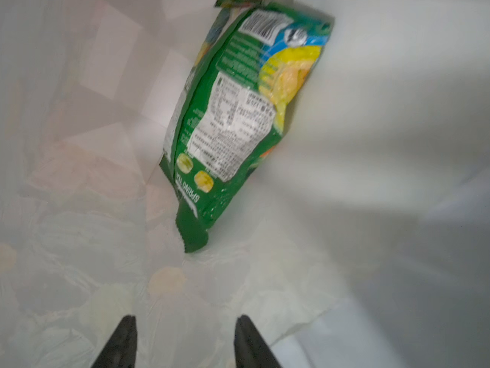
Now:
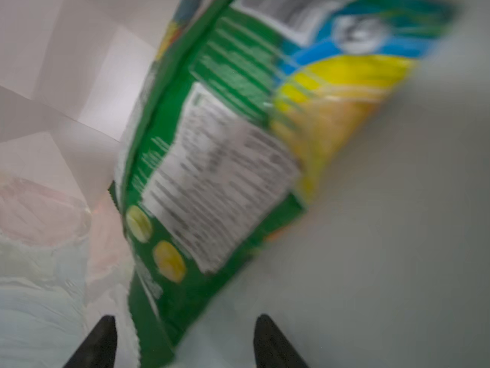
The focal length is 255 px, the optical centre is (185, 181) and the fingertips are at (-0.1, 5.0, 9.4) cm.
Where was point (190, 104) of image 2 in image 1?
[215, 84]
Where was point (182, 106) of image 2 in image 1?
[211, 87]
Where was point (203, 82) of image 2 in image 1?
[223, 71]
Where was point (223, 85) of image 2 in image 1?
[233, 71]
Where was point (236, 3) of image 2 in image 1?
[240, 28]
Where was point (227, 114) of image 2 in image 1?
[236, 86]
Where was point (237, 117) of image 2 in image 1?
[241, 87]
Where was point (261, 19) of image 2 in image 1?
[252, 35]
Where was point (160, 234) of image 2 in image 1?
[198, 167]
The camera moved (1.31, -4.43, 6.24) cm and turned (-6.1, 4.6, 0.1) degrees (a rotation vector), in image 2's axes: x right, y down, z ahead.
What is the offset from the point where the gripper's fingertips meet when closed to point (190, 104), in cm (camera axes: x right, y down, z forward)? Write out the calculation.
Same point in image 1: (215, 84)
Lens distortion: small, but non-square pixels can throw off triangulation
Depth ≈ 9.7 cm
Right of the camera = (x - centre x) * depth / focal length = (190 - 185) * 9.7 / 255 = 0.2 cm
Down from the camera = (y - centre y) * depth / focal length = (104 - 181) * 9.7 / 255 = -2.9 cm
From the fingertips = (right, down, depth) - fingertips = (0.2, -2.9, 9.7) - (-0.1, 5.0, 9.4) = (0.3, -7.9, 0.3) cm
Between the fingers? no
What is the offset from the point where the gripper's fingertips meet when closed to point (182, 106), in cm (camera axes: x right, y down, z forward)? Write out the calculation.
Same point in image 1: (211, 87)
Lens distortion: small, but non-square pixels can throw off triangulation
Depth ≈ 9.9 cm
Right of the camera = (x - centre x) * depth / focal length = (182 - 185) * 9.9 / 255 = -0.1 cm
Down from the camera = (y - centre y) * depth / focal length = (106 - 181) * 9.9 / 255 = -2.9 cm
From the fingertips = (right, down, depth) - fingertips = (-0.1, -2.9, 9.9) - (-0.1, 5.0, 9.4) = (0.0, -7.9, 0.5) cm
Between the fingers? no
